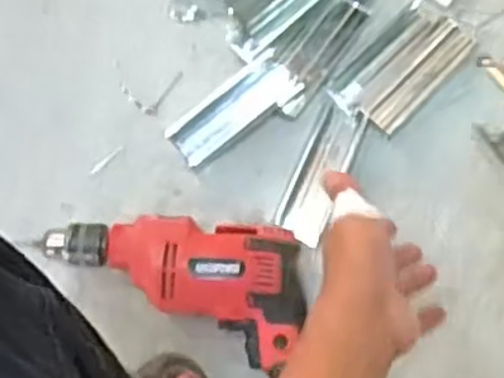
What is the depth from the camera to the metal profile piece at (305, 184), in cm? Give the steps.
Edge pixels: (351, 110), (296, 238)
Actual size parallel to the image plane ≈ 13.9 cm
Apparent size = √((351 − 296)² + (238 − 110)²) = 139 px
Focal length ≈ 780 px
Distance = focal length × actual size ÷ apparent size = 780 × 13.9 ÷ 139 = 78.0 cm
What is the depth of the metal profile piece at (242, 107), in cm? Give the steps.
Edge pixels: (178, 151), (288, 69)
Actual size parallel to the image plane ≈ 13.6 cm
Apparent size = √((288 − 178)² + (151 − 69)²) = 137 px
Distance = focal length × actual size ÷ apparent size = 780 × 13.6 ÷ 137 = 77.4 cm
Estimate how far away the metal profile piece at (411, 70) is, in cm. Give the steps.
Edge pixels: (350, 112), (448, 15)
Actual size parallel to the image plane ≈ 14.1 cm
Apparent size = √((448 − 350)² + (112 − 15)²) = 138 px
Distance = focal length × actual size ÷ apparent size = 780 × 14.1 ÷ 138 = 79.7 cm
